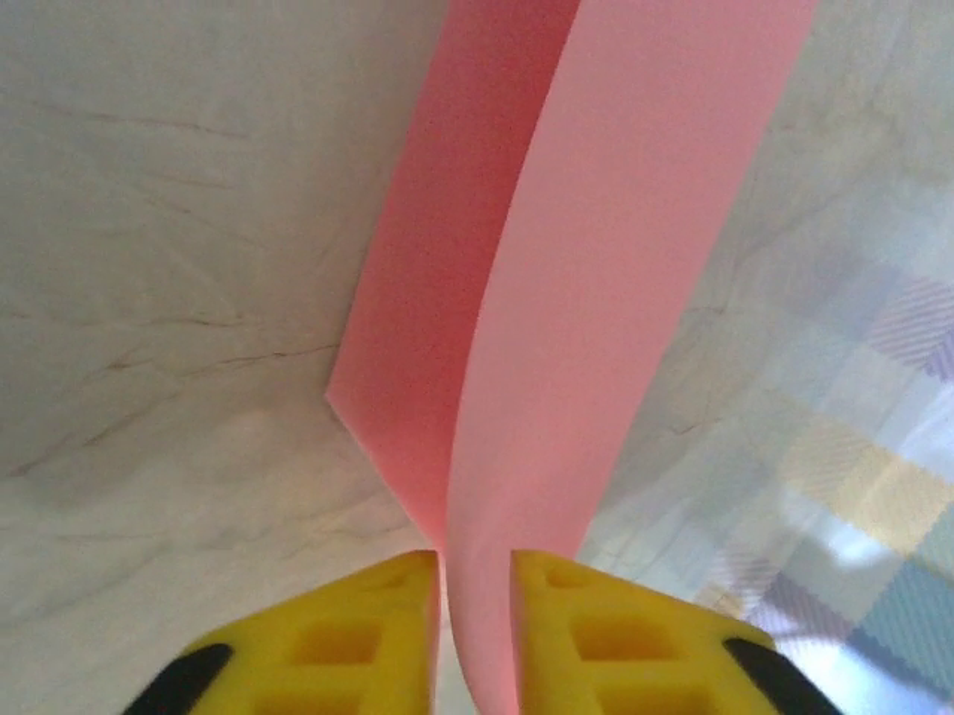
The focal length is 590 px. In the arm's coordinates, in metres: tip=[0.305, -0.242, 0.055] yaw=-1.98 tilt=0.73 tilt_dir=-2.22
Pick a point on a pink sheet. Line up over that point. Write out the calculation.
Pink sheet: pixel (667, 85)
Going straight down, the gripper lands at: (415, 522)
Error right in the image ~ 0.074 m
Error up in the image ~ 0.060 m
Image right, in the arm's axes = (cos(yaw), sin(yaw)) = (cos(-1.98), sin(-1.98)) = (-0.398, -0.917)
Image up, in the arm's axes = (-sin(yaw), cos(yaw)) = (0.917, -0.398)
Move = error right * image right + error up * image up = 0.074 * (-0.398, -0.917) + 0.060 * (0.917, -0.398) = (0.026, -0.092) m
Goal = tip + move = (0.305, -0.242) + (0.026, -0.092) = (0.331, -0.334) m
Distance to move = sqrt(0.026**2 + (-0.092)**2) = 0.096 m
Lined up to begin with (within 0.02 m)? 0.096 >= 0.02, so no
